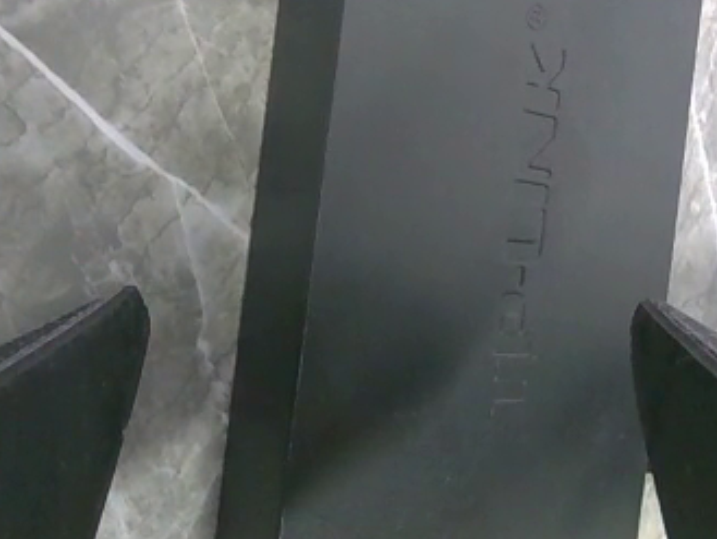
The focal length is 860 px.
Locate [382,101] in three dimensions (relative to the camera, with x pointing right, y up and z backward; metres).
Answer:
(0.004, 0.030, -0.152)

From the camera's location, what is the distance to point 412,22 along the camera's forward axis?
0.15 m

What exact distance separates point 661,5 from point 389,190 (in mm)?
87

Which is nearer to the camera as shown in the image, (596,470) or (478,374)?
(478,374)

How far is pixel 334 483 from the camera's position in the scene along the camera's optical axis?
0.16m

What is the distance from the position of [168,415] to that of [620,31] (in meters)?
0.12

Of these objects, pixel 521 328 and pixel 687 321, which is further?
pixel 521 328

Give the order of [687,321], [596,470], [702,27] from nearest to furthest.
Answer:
[687,321]
[596,470]
[702,27]

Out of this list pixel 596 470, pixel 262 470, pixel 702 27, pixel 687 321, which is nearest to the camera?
pixel 687 321

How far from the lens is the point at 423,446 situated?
0.17m

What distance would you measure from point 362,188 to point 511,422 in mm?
61

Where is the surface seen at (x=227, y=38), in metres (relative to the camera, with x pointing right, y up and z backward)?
(-0.024, 0.044, -0.160)

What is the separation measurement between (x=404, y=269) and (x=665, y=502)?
6.0 cm

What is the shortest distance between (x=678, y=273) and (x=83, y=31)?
17.5cm

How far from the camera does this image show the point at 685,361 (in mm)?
117

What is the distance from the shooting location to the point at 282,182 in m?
0.16

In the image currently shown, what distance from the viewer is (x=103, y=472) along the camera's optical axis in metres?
0.14

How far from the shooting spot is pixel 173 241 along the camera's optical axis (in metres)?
0.16

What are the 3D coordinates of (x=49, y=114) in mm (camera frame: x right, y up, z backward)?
(-52, 26, -146)

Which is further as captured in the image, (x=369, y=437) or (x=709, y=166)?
(x=709, y=166)

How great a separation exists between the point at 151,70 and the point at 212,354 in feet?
0.18

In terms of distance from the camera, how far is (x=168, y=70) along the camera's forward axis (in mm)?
156

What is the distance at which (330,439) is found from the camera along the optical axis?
0.15 metres
